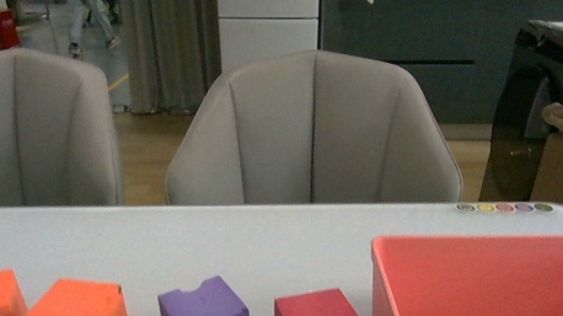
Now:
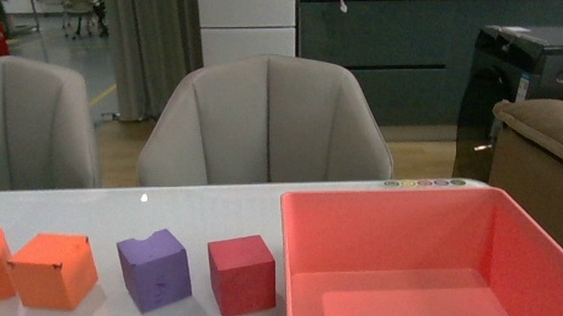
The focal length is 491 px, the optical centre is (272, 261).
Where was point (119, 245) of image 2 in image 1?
[161, 298]
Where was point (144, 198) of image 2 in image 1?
[180, 220]
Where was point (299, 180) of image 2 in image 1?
[347, 195]
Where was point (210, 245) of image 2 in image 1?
[278, 302]
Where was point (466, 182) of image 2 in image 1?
[554, 208]
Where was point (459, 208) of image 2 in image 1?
out of view
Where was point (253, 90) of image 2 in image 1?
[298, 92]
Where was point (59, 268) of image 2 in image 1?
out of view
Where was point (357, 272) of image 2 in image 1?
out of view
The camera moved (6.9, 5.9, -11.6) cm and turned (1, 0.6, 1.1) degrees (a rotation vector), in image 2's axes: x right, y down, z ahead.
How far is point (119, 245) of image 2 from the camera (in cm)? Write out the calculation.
Same point in image 1: (161, 298)
Lens distortion: small
With the camera's turn undone = (161, 298) rotated by (-1, -0.6, -1.1) degrees = (156, 309)
Disparity in y = 309 − 245 = 64 px
Pixels from centre = 309 − 261 = 48 px
Depth = (focal length × move down − pixels from centre × move ahead) / disparity = (491 × 5.9 − 48 × (-11.6)) / 64 = (2896.9 − (-556.8)) / 64 = 3453.7 / 64 = 54.0 cm
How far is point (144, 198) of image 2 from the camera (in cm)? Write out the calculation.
Same point in image 1: (180, 220)
Lens distortion: small
With the camera's turn undone = (180, 220) rotated by (-1, -0.6, -1.1) degrees = (174, 230)
Disparity in y = 230 − 198 = 32 px
Pixels from centre = 230 − 261 = -31 px
Depth = (focal length × move down − pixels from centre × move ahead) / disparity = (491 × 5.9 − (-31) × (-11.6)) / 32 = (2896.9 − 359.6) / 32 = 2537.3 / 32 = 79.3 cm
